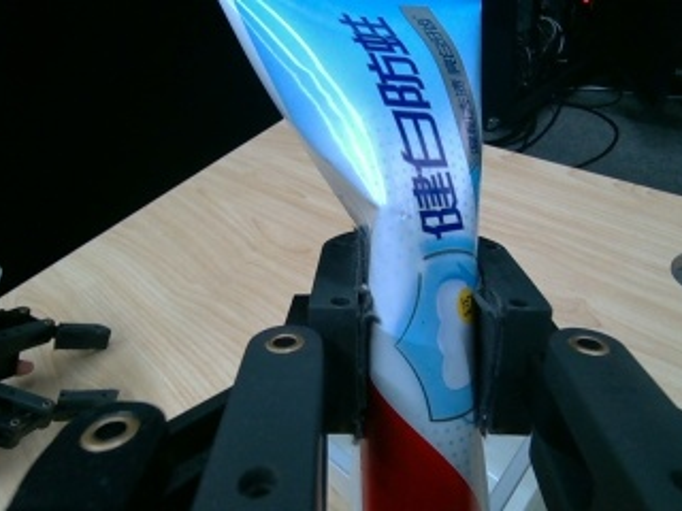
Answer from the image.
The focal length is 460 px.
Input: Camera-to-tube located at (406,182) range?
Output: about 82 millimetres
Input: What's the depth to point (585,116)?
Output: about 1600 millimetres
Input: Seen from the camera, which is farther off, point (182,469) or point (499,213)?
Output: point (499,213)
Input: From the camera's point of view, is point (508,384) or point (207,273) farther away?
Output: point (207,273)
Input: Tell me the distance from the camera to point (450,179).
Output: about 84 millimetres
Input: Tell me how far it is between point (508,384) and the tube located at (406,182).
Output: about 39 millimetres
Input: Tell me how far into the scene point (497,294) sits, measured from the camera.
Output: about 79 millimetres
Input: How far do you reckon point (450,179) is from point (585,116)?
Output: about 1808 millimetres
